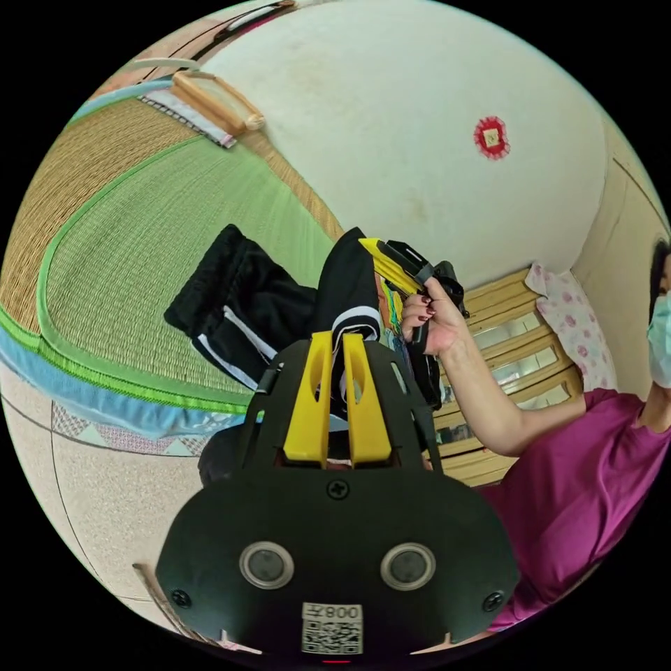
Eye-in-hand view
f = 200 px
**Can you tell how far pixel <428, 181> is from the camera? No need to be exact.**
131 centimetres or so.

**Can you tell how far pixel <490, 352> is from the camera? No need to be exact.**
248 centimetres or so.

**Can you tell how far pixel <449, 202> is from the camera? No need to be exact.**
149 centimetres or so.

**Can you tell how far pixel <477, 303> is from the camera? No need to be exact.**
267 centimetres or so.

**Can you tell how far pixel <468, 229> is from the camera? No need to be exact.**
176 centimetres or so.

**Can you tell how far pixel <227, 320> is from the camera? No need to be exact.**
34 centimetres or so.

